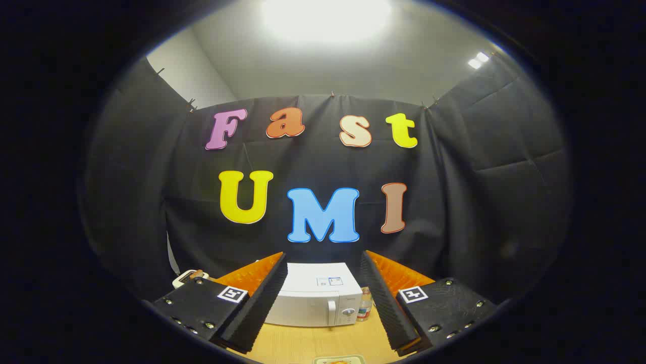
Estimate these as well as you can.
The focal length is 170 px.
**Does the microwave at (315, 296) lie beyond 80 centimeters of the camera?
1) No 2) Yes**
1) No

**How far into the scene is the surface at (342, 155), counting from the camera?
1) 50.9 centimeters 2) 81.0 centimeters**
2) 81.0 centimeters

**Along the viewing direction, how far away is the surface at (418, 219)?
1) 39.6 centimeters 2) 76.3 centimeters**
2) 76.3 centimeters

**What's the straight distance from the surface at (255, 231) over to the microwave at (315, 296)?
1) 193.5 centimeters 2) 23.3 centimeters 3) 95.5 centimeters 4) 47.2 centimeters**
4) 47.2 centimeters

